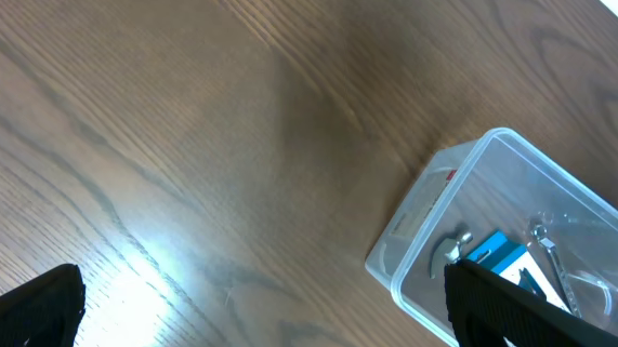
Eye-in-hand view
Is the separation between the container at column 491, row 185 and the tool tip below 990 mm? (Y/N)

Y.

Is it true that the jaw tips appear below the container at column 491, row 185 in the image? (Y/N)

Y.

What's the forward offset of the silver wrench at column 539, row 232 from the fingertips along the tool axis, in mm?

Approx. 258 mm.

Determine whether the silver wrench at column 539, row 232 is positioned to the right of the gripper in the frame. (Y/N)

Y.

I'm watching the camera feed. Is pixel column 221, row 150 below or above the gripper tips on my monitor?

Above.

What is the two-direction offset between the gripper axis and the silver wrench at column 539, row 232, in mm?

Right by 310 mm, then down by 192 mm.

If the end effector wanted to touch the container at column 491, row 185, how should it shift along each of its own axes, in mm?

Right by 251 mm, then down by 140 mm, then forward by 279 mm.

